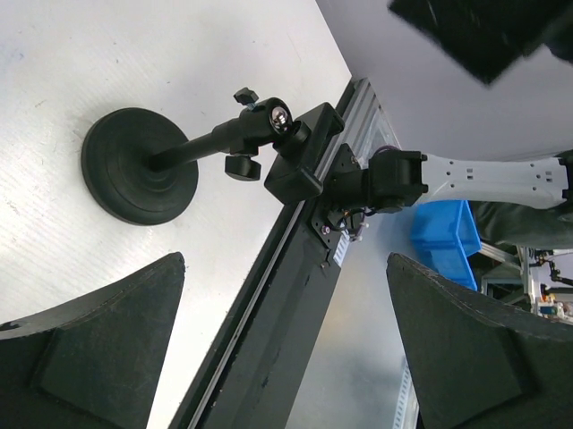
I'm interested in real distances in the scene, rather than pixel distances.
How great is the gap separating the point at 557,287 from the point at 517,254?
0.358 m

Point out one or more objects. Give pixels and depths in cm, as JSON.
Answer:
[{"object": "blue bin", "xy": [443, 246], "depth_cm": 80.2}, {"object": "stand", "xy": [144, 164], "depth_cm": 31.9}, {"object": "black rail", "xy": [269, 340], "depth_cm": 44.4}]

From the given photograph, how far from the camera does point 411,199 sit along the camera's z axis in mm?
493

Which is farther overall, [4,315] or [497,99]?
[497,99]

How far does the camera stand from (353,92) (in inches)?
28.50

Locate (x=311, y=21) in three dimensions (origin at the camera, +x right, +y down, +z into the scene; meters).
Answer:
(0.038, -0.341, 0.597)

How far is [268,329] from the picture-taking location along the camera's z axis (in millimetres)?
443

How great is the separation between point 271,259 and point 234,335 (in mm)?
111

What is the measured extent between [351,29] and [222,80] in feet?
1.244

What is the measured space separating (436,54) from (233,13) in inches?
16.16

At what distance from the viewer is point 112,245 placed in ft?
1.009

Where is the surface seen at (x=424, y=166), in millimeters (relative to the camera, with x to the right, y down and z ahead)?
(191, -75, 492)

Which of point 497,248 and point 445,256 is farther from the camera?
point 497,248

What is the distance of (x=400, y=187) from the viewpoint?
0.485 meters

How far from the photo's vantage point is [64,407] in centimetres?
7.2

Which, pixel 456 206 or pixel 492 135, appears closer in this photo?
pixel 492 135

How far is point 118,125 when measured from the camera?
0.308 metres

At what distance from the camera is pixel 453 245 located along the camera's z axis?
0.782 meters
